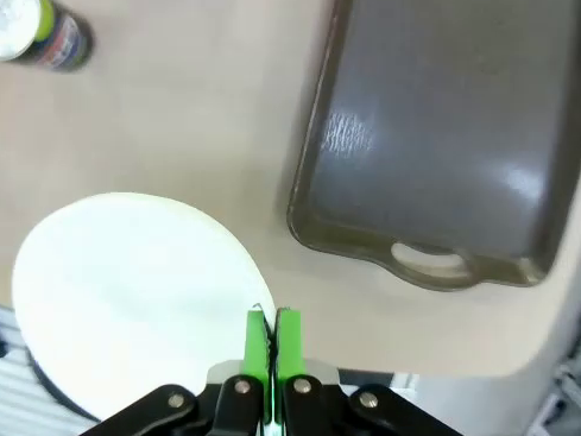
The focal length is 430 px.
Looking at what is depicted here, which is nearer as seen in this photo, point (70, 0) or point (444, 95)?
point (70, 0)

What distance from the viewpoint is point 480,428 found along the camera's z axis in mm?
1780

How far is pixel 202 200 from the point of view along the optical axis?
348 millimetres

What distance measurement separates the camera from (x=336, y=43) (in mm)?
324

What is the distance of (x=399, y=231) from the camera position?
37.9cm

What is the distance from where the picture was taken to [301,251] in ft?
1.22

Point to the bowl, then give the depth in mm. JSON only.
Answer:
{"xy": [133, 292], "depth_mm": 155}

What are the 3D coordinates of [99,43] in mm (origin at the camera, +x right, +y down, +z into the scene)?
(-152, -141, 301)

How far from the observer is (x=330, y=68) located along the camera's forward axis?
0.33 meters

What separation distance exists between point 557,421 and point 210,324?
2532 mm

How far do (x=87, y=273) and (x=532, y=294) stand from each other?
0.45 m

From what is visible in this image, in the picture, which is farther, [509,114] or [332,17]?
[509,114]

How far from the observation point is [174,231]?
0.482 ft

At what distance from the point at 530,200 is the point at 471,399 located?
65.34 inches

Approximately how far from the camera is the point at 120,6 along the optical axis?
0.29 m

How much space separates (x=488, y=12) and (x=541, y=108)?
108 millimetres

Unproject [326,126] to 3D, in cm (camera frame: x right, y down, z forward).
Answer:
(2.9, -7.4, 34.3)

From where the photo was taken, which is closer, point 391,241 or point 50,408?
point 391,241
